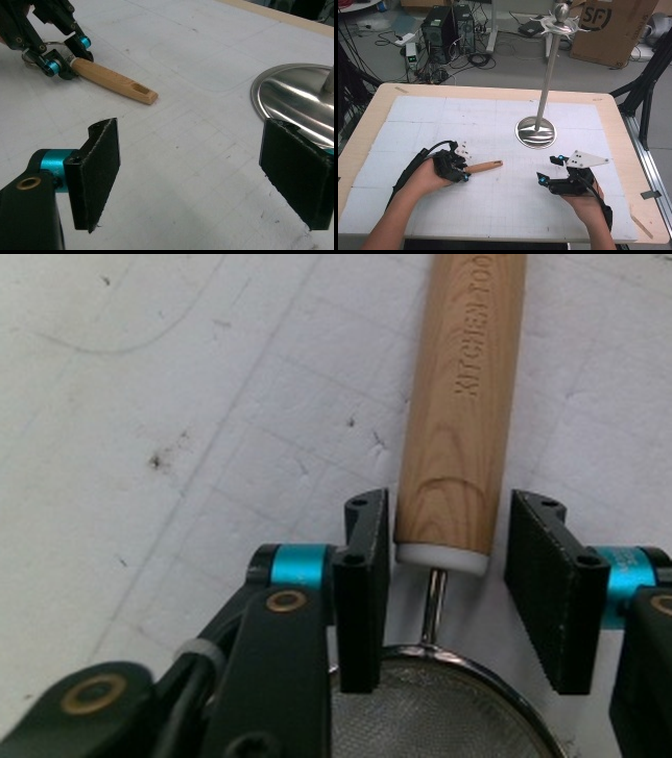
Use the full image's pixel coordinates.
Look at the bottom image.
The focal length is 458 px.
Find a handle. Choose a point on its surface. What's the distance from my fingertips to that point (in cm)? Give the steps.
Where the fingertips would meet: at (444, 536), depth ≈ 11.4 cm
Handle: at (462, 411), depth ≈ 8.9 cm
Ahead = object depth − fingertip depth = 8.9 − 11.4 = -2.5 cm
Right of the fingertips ≈ 0.2 cm
Down from the fingertips ≈ -2.6 cm
Straight-line distance = √(ahead² + right² + down²) = √((-2.5)² + 0.2² + (-2.6)²) = 3.6 cm
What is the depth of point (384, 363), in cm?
12.1
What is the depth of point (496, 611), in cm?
10.9
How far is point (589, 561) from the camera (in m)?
0.069
